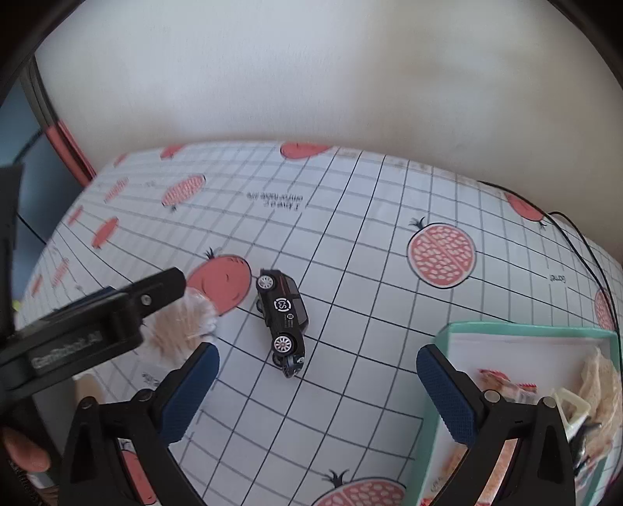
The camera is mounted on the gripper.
Q1. Hey, could you tell me where the black toy car sits relative to the gripper camera? Give me x, y, z in cm, with the axes defined as x forward, y right, z up.
A1. [14.3, -2.0, -2.7]

